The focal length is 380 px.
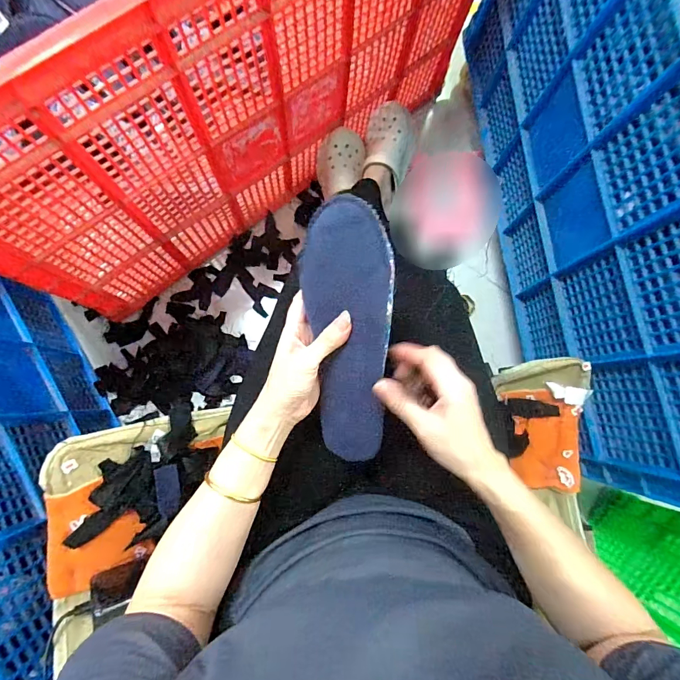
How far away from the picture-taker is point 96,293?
73.1 centimetres

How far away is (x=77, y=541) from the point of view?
42.1 centimetres

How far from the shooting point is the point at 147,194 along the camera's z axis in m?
0.614

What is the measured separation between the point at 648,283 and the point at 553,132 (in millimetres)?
318

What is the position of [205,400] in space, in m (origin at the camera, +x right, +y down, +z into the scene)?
(-0.293, 0.131, 0.828)

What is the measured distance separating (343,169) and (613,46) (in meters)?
0.455

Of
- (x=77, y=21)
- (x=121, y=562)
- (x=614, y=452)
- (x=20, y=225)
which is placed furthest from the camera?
(x=614, y=452)

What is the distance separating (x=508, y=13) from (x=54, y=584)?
3.782 feet

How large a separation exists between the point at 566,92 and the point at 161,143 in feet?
2.054

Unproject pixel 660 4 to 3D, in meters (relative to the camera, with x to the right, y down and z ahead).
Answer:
(0.373, -0.389, 0.442)

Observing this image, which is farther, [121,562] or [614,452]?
[614,452]

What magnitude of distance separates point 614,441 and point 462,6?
2.937ft

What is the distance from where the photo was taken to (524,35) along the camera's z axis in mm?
692

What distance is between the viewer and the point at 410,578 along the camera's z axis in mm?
326

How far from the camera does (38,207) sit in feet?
1.634

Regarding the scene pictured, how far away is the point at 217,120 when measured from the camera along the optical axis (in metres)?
0.581

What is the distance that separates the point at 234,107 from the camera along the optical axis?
584mm

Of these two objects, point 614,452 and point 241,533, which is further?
point 614,452

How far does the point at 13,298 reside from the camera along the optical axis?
2.339 feet

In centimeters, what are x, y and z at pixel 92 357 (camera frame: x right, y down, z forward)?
(-52.9, 3.8, 81.3)

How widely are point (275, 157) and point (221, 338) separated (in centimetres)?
38.9

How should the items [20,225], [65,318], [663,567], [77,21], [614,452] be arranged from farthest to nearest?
[65,318] > [663,567] > [614,452] > [20,225] > [77,21]

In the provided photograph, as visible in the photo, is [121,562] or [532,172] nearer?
[121,562]
